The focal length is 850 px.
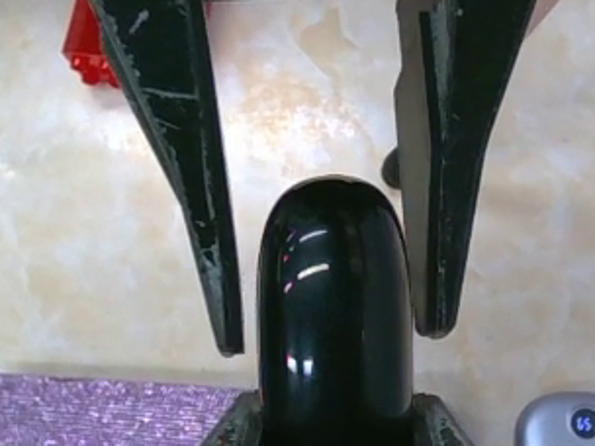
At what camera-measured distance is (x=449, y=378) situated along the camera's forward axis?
42.4 cm

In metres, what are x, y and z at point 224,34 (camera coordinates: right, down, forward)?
(-0.040, -0.106, 0.497)

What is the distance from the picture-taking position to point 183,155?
14.3 centimetres

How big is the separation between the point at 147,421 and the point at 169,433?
1.2cm

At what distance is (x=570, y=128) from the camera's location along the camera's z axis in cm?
45.5

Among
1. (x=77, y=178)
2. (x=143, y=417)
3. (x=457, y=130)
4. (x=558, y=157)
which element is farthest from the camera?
(x=77, y=178)

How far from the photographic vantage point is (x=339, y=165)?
0.47 metres

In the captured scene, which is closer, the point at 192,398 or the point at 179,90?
the point at 179,90

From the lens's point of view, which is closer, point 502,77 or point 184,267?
point 502,77

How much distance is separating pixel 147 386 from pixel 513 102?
0.805ft

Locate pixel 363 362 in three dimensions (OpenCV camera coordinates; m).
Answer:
(0.010, 0.020, 0.121)

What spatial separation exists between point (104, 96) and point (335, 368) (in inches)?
15.83

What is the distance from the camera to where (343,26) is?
490mm

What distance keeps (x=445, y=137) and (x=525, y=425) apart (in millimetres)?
284

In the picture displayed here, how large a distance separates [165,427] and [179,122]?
288 mm

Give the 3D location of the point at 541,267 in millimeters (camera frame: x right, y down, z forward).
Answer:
(128, 23, 435)

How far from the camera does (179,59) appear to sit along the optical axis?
0.448 feet

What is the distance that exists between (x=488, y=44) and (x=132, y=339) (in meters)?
0.35

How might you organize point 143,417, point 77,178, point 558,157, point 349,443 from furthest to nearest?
point 77,178
point 558,157
point 143,417
point 349,443

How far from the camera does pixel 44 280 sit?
0.47 metres

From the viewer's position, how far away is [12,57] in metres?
0.51

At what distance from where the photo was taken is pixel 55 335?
458mm

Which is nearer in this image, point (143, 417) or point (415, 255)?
point (415, 255)
